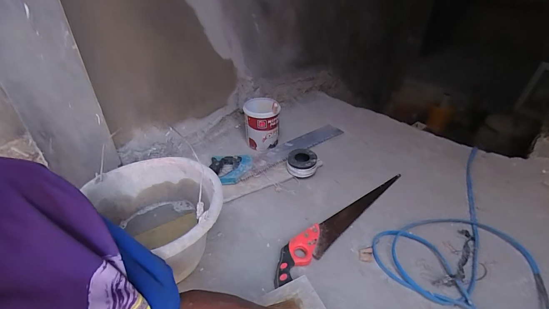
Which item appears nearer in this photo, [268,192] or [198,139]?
[268,192]

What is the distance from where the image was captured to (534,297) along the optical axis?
1.744ft

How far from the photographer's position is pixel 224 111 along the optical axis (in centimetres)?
94.5

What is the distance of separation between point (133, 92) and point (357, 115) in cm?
78.2

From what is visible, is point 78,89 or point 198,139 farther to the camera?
point 198,139

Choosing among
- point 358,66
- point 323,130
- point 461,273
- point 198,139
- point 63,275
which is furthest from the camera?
point 358,66

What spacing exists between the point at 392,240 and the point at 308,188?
0.782ft

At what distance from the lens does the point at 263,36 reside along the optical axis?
89.1cm

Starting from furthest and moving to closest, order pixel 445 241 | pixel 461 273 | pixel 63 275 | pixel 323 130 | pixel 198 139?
pixel 323 130 > pixel 198 139 > pixel 445 241 > pixel 461 273 > pixel 63 275

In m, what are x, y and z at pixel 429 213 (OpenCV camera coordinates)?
(0.386, 0.146, 0.700)

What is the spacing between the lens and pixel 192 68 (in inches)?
29.37

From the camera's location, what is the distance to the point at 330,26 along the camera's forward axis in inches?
46.45

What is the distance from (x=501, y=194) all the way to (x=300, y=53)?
0.757 m

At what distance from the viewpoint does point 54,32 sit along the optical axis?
0.516 m

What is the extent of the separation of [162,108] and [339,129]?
59.4 centimetres

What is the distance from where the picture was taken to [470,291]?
1.756 feet

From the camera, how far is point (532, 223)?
68.4 cm

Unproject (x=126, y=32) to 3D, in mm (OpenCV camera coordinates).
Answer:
(-325, -269, 619)

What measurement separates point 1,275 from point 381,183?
776 mm

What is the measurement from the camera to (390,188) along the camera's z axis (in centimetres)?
77.3

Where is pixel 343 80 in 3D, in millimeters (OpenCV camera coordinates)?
(344, -367, 1396)

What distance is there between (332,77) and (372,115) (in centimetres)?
34.1
